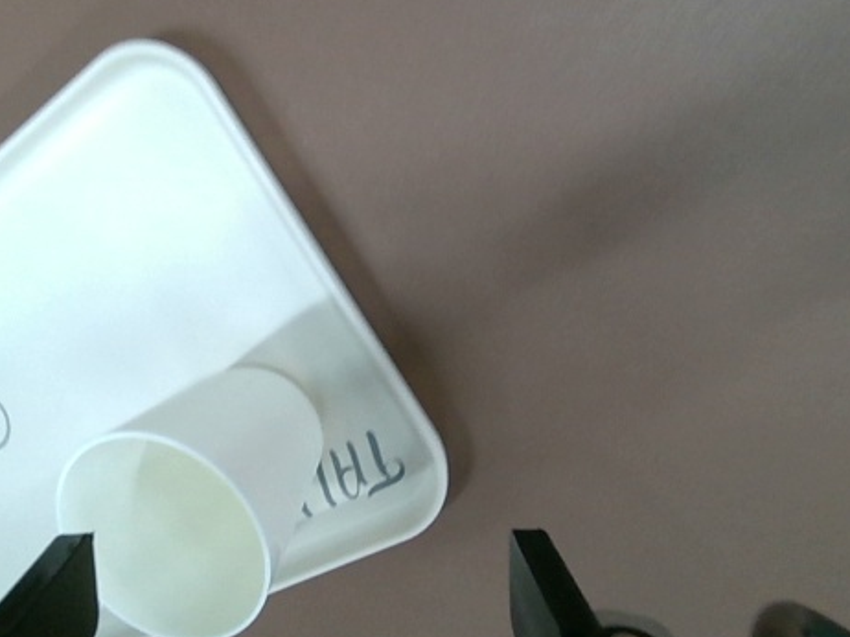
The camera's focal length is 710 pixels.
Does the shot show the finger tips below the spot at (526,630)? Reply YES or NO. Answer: NO.
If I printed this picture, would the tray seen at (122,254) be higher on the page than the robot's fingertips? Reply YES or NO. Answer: YES.
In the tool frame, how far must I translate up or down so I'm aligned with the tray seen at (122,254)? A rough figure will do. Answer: Up: 2 inches.
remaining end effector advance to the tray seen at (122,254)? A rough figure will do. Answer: Roughly 5 inches.
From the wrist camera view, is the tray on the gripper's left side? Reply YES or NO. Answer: YES.
